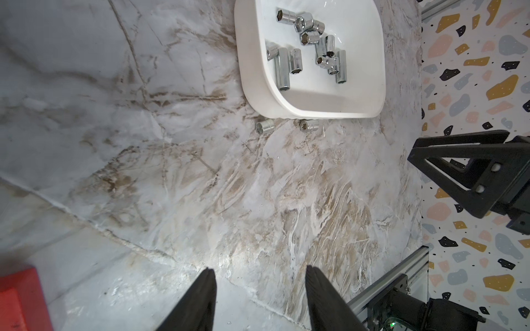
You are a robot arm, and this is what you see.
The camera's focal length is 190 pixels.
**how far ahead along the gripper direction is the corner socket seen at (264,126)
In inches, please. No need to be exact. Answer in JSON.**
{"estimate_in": 6}

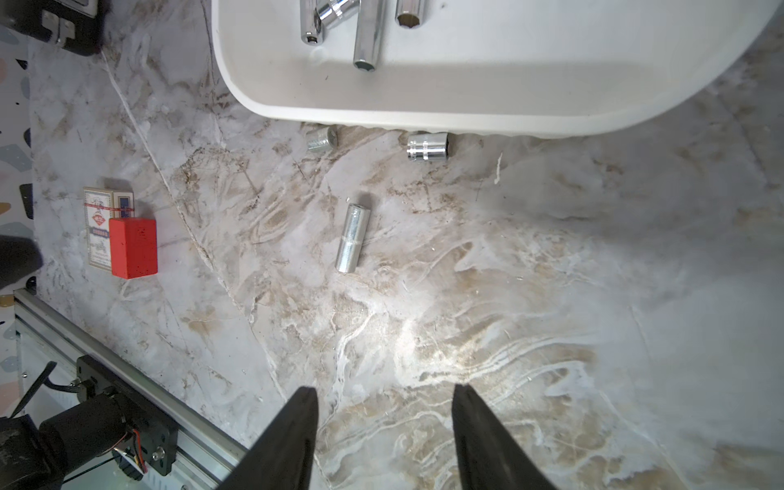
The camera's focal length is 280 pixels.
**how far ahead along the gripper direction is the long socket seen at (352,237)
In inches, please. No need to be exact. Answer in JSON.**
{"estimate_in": 5}

